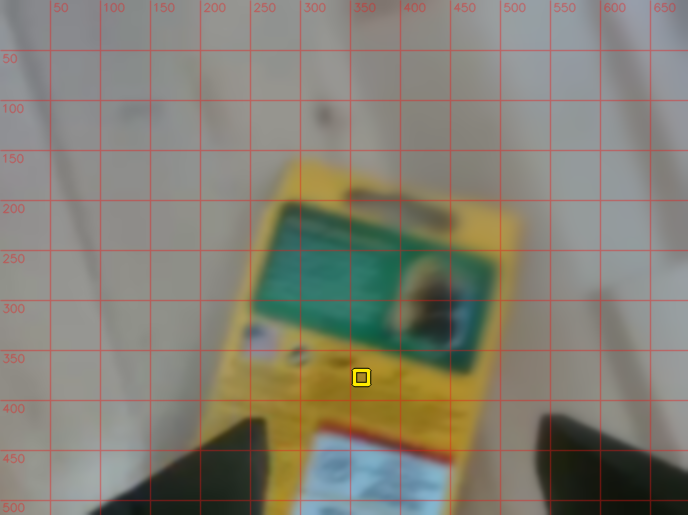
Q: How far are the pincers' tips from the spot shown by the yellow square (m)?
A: 0.053 m.
